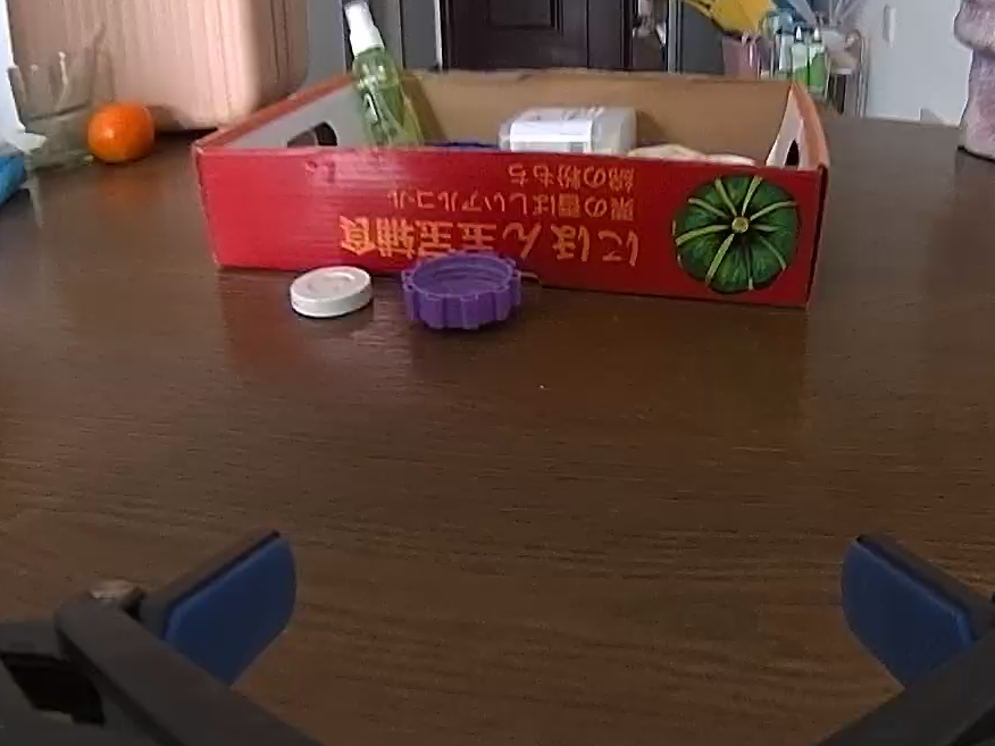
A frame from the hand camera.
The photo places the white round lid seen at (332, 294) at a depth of forty centimetres.
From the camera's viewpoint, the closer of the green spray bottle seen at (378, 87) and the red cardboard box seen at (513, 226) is the red cardboard box.
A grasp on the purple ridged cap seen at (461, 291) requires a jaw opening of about five centimetres.
